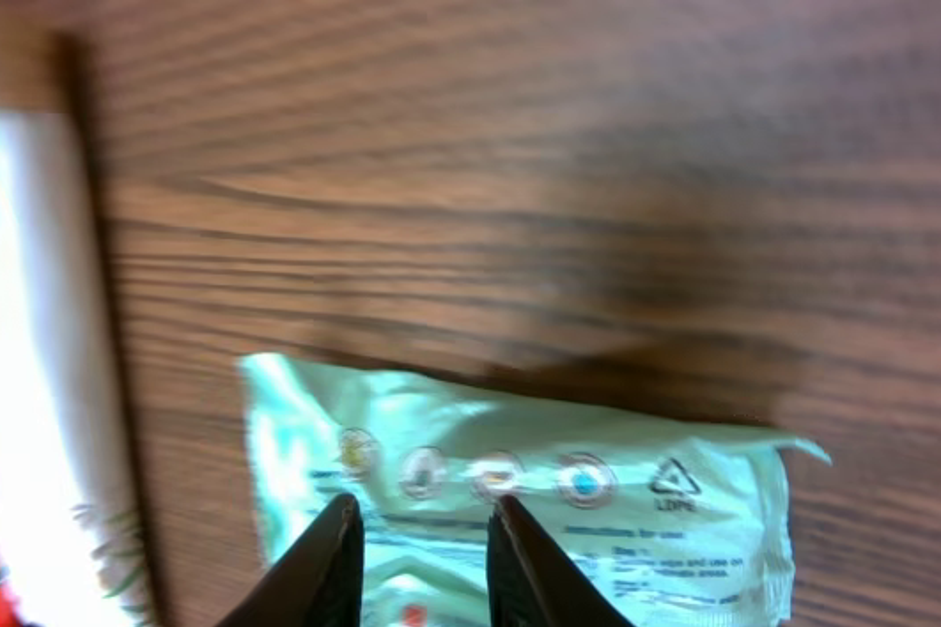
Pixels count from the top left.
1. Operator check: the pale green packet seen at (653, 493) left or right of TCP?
The answer is right.
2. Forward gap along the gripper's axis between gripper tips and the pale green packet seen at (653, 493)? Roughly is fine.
Approximately 2 cm.
